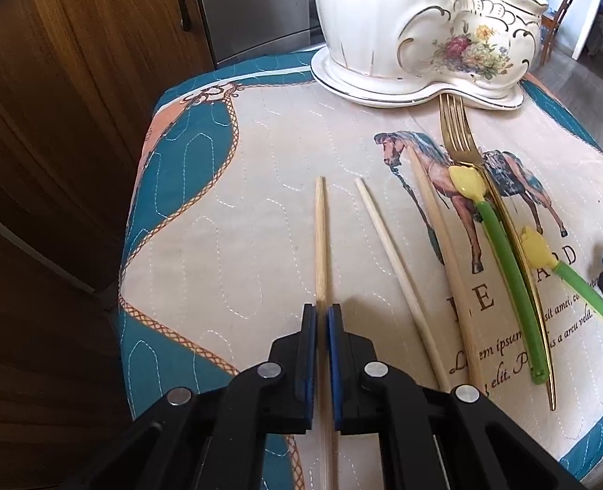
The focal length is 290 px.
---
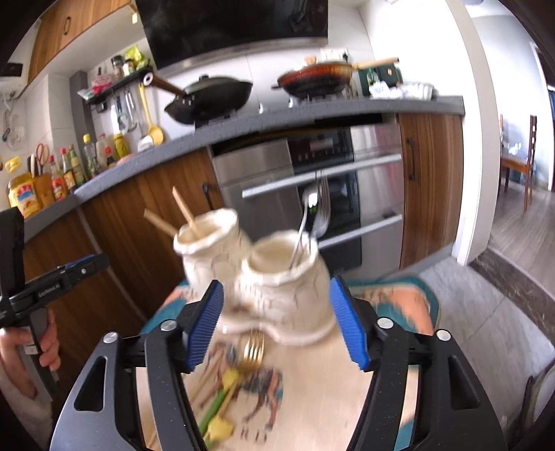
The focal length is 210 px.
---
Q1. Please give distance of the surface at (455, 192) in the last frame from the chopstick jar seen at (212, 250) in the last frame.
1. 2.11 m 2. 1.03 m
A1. 2. 1.03 m

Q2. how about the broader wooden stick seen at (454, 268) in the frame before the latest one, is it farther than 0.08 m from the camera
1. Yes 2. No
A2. 1. Yes

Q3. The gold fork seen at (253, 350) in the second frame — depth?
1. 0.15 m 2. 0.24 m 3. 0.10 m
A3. 2. 0.24 m

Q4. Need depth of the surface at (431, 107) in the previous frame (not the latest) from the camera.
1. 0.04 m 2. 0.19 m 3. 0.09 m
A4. 2. 0.19 m

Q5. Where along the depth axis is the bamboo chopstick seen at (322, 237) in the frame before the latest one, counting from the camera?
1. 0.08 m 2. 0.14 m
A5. 2. 0.14 m

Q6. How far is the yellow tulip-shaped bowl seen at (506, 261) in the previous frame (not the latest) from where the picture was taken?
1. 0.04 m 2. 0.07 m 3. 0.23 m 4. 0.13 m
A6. 4. 0.13 m

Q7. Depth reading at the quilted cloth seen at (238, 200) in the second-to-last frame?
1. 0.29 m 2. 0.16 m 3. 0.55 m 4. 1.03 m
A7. 2. 0.16 m

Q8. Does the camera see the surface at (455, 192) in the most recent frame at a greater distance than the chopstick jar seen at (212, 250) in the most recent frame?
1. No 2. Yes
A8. 2. Yes

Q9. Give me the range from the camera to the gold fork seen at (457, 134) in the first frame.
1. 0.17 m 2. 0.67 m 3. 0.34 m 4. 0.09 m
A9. 1. 0.17 m

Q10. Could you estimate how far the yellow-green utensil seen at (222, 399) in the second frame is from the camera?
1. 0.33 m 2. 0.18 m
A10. 2. 0.18 m

